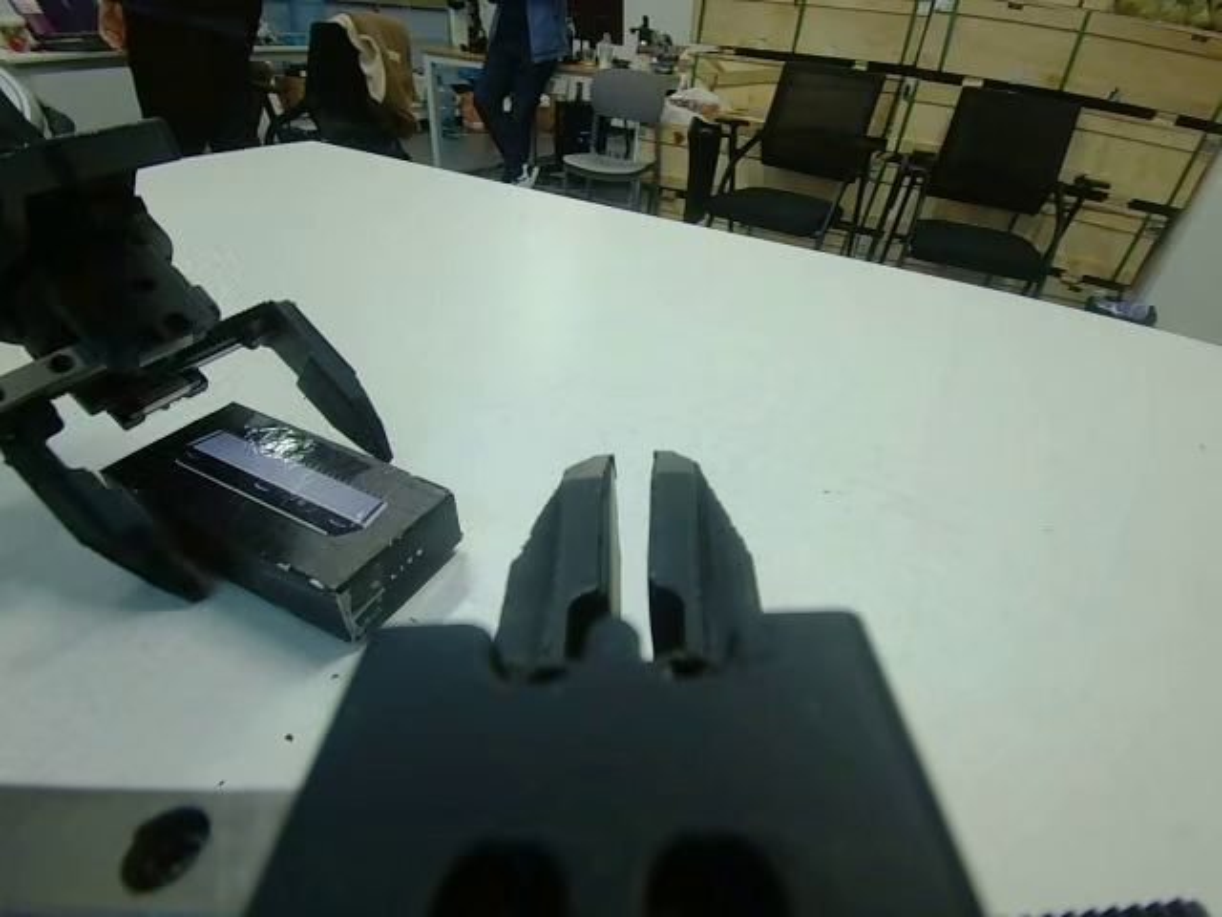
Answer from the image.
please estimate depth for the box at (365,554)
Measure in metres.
0.183 metres.
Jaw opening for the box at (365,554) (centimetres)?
6.3 centimetres.
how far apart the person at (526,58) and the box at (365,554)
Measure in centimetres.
382.6 centimetres.
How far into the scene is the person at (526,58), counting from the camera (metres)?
3.114 metres.
